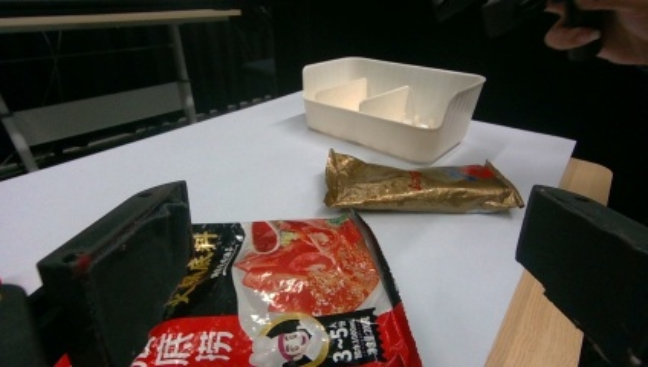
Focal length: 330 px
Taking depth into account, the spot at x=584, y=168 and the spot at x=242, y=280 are 482 mm apart.
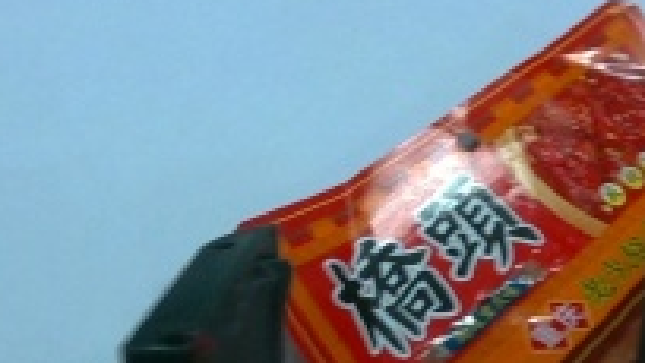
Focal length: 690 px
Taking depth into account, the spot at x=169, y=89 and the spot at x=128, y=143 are 27 mm apart.
